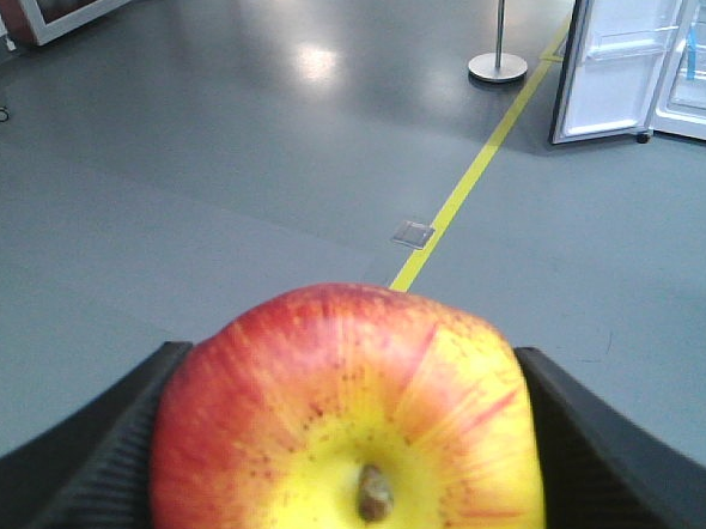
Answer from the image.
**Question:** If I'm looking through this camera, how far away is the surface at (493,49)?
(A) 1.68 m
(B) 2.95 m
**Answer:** B

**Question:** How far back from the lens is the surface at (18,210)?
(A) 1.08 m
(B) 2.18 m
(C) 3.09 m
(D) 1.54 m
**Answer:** B

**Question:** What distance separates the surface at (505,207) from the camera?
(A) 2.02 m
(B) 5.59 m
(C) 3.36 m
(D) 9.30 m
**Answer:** A

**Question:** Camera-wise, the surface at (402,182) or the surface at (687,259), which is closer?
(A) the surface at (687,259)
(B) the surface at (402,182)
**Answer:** A

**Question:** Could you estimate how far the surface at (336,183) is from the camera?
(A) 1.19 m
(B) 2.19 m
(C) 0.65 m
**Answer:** B

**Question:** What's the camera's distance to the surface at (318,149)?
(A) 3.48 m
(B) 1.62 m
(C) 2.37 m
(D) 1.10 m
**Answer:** C

